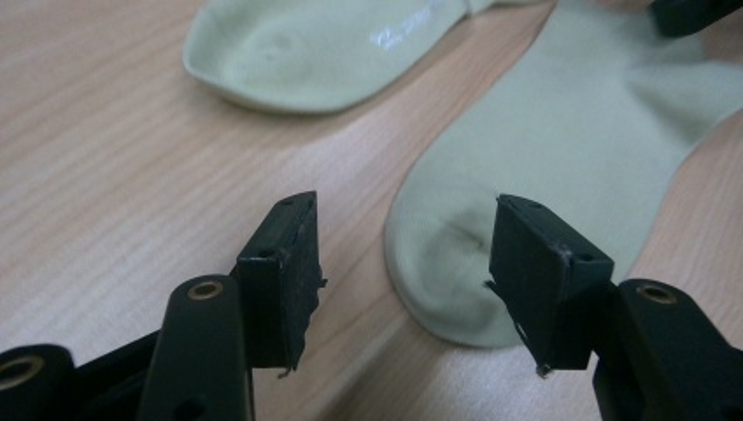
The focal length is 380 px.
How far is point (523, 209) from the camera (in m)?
0.088
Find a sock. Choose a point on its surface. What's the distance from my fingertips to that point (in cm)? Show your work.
Where the fingertips would meet: pixel (404, 236), depth ≈ 11.4 cm
Sock: pixel (577, 137), depth ≈ 15.0 cm
Ahead = object depth - fingertip depth = 15.0 - 11.4 = 3.6 cm
Right of the fingertips ≈ 7.2 cm
Down from the fingertips ≈ -3.6 cm
Distance = √(ahead² + right² + down²) = √(3.6² + 7.2² + (-3.6)²) = 8.8 cm
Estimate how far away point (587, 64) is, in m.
0.169
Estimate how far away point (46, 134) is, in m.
0.126
